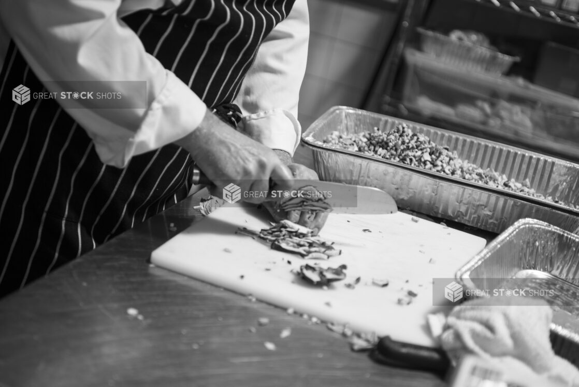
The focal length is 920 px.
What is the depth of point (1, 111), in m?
1.395
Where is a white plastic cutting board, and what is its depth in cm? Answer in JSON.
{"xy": [362, 259], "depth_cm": 136.9}
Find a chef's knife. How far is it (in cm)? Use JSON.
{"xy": [335, 195], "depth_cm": 144.6}
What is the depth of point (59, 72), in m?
1.249
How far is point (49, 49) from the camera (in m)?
1.237
